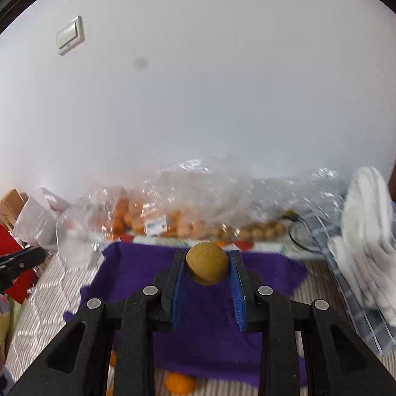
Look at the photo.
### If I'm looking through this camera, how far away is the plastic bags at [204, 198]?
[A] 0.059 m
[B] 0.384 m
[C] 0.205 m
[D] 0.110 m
B

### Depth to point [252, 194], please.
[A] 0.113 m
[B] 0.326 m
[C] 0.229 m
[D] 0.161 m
B

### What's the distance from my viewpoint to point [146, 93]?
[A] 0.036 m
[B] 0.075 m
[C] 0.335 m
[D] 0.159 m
C

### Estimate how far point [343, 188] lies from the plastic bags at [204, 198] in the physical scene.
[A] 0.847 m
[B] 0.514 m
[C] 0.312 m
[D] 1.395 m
C

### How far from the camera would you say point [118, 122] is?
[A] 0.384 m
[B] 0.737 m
A

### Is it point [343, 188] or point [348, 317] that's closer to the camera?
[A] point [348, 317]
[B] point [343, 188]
A

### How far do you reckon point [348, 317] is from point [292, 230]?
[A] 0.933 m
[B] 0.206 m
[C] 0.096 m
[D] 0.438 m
B

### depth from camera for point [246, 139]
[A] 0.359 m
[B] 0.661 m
A

